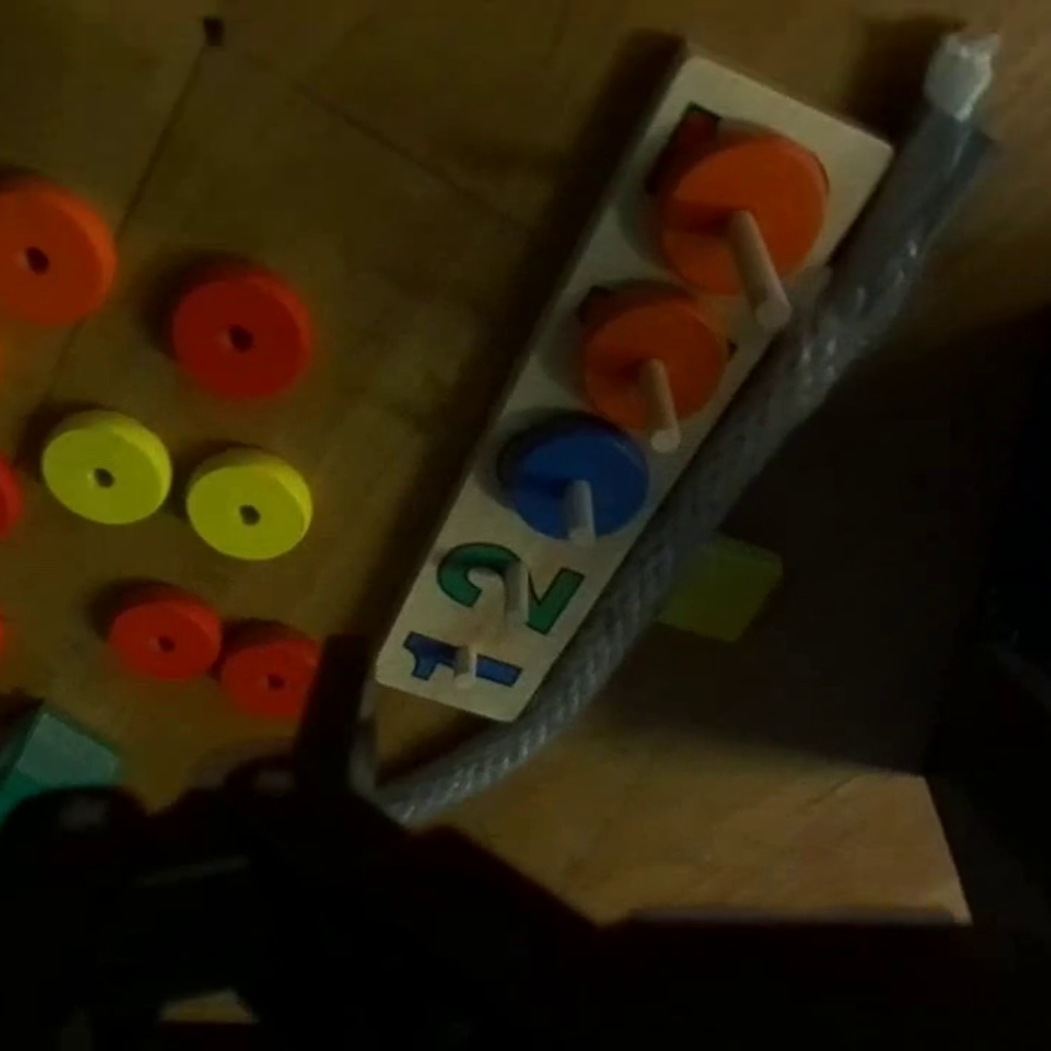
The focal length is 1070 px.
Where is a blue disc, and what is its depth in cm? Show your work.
Position in the image: (572, 450)
Edges: (500, 481), (647, 469)
Size in pixels = sqrt((647 - 500)**2 + (481 - 469)**2) = 147 px
True size ~ 3.9 cm
Distance = focal length * true size / size in pixels = 1070 * 3.9 / 147 = 28.4 cm
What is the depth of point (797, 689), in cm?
37.1
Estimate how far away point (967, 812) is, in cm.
36.2
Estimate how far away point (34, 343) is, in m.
0.297
